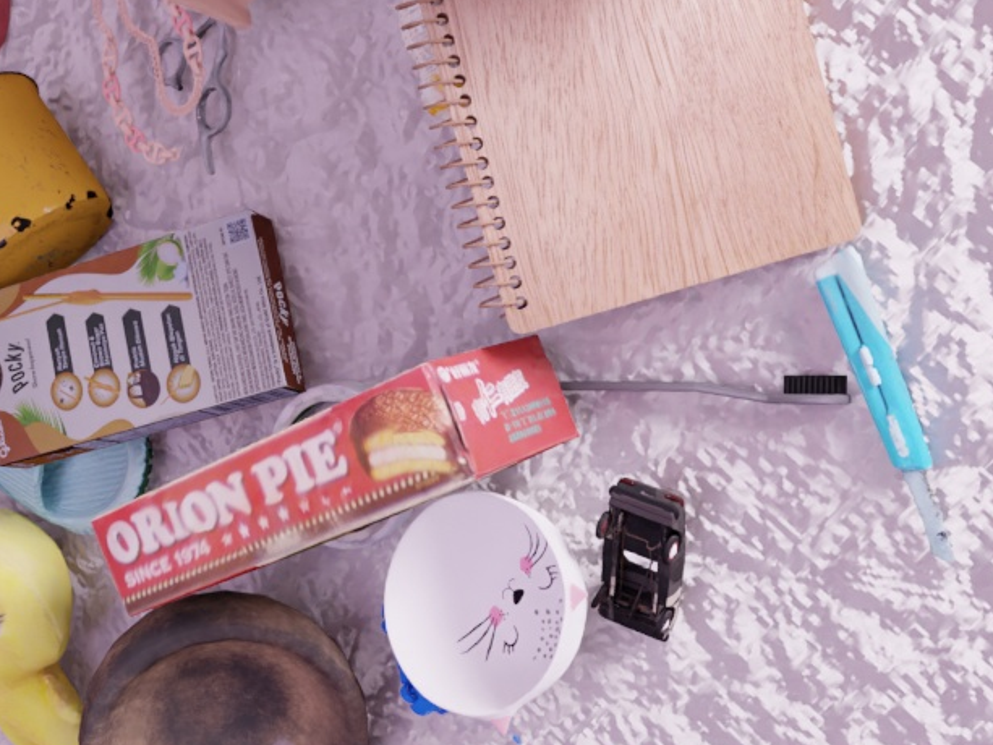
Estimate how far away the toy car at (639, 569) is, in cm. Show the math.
Opposite edges: (642, 482), (635, 631)
Physical size ~ 7.3 cm
Size in the image = sqrt((642 - 635)**2 + (631 - 482)**2) = 149 px
Focal length ~ 1490 px
Depth = focal length * physical size / size in the image = 1490 * 7.3 / 149 = 73.0 cm
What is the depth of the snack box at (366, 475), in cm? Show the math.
Opposite edges: (110, 577), (557, 376)
Physical size ~ 25.1 cm
Size in the image = sqrt((557 - 110)**2 + (577 - 376)**2) = 490 px
Depth = focal length * physical size / size in the image = 1490 * 25.1 / 490 = 76.3 cm
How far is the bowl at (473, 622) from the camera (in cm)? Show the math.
Opposite edges: (488, 492), (489, 721)
Physical size ~ 11.9 cm
Size in the image = sqrt((489 - 488)**2 + (721 - 492)**2) = 229 px
Depth = focal length * physical size / size in the image = 1490 * 11.9 / 229 = 77.4 cm
